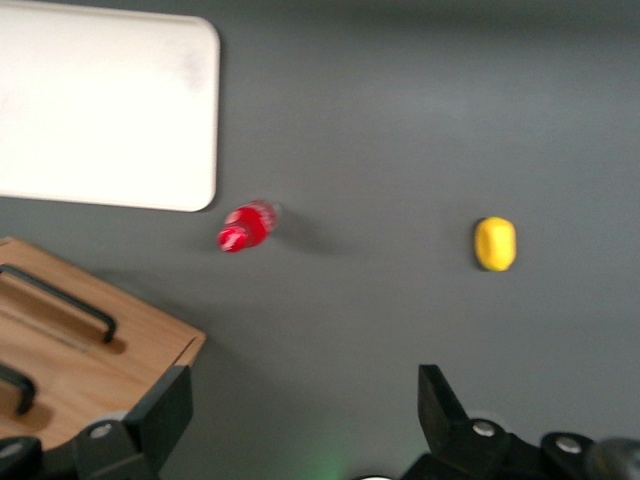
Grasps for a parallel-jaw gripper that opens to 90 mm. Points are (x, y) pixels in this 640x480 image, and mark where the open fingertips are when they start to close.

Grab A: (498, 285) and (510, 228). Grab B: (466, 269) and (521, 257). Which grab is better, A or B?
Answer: B

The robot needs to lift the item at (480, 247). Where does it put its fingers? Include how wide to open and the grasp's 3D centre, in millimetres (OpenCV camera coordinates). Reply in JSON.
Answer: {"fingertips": [[470, 256], [514, 230]], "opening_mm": 76, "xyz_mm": [251, 5, 576]}

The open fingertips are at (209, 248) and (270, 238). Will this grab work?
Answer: Yes

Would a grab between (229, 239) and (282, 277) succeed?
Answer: No

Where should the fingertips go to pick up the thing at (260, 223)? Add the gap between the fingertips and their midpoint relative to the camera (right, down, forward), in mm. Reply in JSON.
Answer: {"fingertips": [[210, 214], [263, 255]], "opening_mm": 75, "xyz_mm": [-99, -6, 438]}

